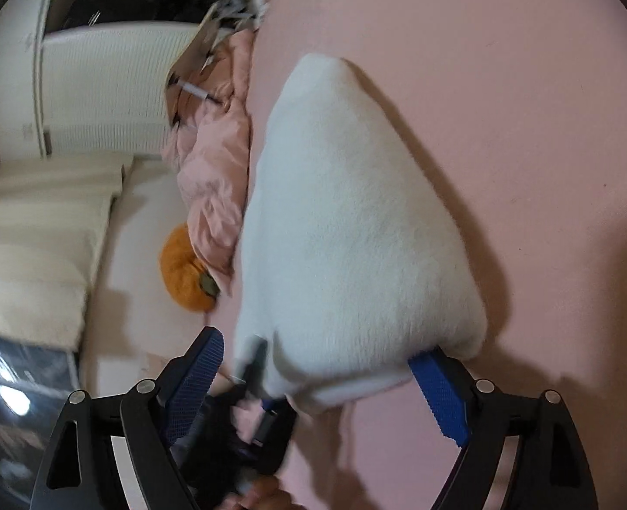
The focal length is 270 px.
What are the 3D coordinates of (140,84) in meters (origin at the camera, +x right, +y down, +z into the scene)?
(-0.987, -0.983, 1.057)

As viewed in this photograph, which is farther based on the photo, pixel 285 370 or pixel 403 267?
pixel 285 370

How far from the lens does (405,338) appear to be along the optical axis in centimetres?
8.9

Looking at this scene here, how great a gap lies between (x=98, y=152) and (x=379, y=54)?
187.1cm

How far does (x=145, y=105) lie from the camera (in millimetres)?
1183

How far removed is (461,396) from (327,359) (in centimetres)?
5.5

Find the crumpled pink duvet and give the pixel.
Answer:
(215,163)

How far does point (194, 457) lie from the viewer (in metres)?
0.140

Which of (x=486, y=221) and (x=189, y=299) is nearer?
(x=486, y=221)

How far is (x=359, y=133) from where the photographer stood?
5.29 inches

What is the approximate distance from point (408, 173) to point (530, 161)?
6.1 centimetres

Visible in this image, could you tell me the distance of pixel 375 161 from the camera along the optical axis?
12.1 cm

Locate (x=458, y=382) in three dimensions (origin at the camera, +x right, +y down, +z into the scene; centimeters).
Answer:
(4.8, 4.2, 7.2)

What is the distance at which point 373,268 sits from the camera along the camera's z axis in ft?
0.323

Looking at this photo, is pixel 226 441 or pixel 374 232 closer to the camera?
pixel 374 232

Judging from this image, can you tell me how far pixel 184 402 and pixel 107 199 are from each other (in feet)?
5.164

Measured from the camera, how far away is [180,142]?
1001 millimetres

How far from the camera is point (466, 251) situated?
0.119 metres
